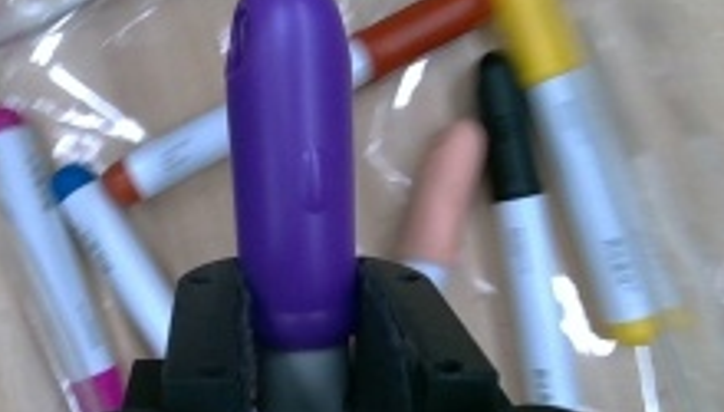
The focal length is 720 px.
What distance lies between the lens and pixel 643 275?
9.63 inches

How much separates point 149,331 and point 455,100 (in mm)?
126

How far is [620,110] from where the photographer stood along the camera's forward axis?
0.259 m

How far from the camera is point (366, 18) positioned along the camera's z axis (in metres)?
0.246

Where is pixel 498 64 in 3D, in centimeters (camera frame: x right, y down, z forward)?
(4.1, -4.4, 23.8)

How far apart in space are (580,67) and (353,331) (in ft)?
0.527

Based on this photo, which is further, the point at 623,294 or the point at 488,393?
the point at 623,294

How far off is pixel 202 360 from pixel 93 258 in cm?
15.4

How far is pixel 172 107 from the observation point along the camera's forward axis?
232mm

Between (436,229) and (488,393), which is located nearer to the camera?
(488,393)

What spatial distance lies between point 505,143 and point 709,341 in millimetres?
100

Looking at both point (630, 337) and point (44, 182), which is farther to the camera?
point (630, 337)

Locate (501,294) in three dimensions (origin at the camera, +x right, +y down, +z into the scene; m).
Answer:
(0.045, 0.030, 0.246)

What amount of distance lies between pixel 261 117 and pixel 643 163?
19.3cm

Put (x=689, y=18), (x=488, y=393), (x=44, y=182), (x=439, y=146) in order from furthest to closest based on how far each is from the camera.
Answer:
1. (x=689, y=18)
2. (x=439, y=146)
3. (x=44, y=182)
4. (x=488, y=393)

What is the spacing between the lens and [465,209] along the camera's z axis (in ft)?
0.771

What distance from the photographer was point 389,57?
231 millimetres

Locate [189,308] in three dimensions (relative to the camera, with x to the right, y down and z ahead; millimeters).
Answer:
(-23, 14, 94)

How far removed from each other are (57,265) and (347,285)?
13.9 centimetres

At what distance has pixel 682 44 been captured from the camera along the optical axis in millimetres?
264

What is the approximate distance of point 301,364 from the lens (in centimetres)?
10.7

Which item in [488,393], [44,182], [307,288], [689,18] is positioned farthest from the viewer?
[689,18]

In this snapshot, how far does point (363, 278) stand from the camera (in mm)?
114
